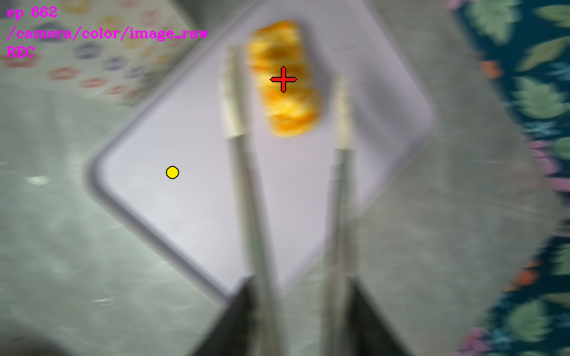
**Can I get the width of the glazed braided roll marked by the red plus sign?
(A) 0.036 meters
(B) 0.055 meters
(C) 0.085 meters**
(B)

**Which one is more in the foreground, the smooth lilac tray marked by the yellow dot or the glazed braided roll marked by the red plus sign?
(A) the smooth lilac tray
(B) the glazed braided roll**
(B)

